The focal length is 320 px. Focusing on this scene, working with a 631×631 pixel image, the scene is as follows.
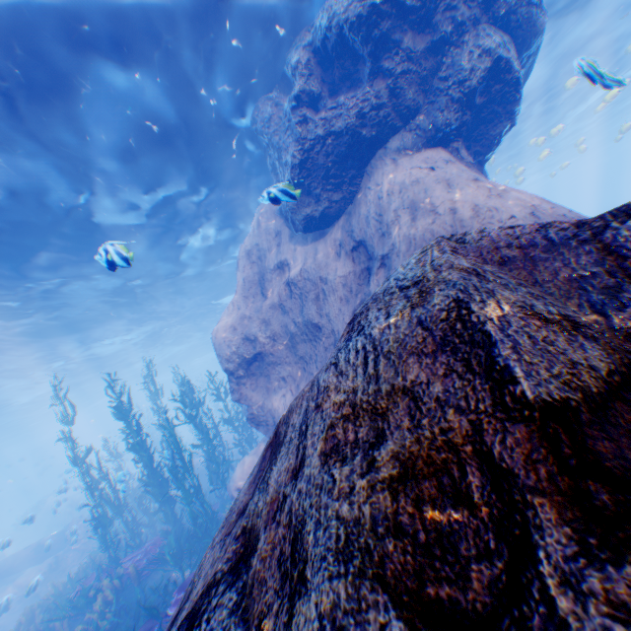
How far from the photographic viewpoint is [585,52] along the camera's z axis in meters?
16.8

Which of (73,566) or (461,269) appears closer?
(461,269)

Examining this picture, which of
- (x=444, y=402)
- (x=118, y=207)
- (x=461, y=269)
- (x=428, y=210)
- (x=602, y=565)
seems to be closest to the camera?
(x=602, y=565)

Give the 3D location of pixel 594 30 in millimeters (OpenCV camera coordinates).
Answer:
(13270, -13599, 15031)

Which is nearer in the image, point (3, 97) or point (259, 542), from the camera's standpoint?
point (259, 542)

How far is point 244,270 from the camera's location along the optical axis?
11.0m

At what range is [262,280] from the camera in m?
10.5

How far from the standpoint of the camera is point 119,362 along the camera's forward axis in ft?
110

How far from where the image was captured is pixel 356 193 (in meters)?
8.27

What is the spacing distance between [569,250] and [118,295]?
20.5 m

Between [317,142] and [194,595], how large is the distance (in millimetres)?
8276

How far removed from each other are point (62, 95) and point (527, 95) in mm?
22797

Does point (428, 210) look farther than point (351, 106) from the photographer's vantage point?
No

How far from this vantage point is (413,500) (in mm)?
1077

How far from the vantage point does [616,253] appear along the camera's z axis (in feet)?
5.32

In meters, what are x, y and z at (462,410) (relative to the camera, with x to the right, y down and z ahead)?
(0.56, 0.36, 1.19)

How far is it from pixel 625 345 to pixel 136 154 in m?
11.5

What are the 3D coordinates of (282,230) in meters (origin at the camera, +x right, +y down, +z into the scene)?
(-1.08, -2.78, 10.28)

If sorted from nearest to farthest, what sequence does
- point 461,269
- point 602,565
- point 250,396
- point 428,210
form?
1. point 602,565
2. point 461,269
3. point 428,210
4. point 250,396

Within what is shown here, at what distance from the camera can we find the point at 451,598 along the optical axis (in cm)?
82

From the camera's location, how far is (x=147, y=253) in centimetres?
1512

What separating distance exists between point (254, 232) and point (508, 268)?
1000 cm

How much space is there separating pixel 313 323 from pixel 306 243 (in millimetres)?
2535
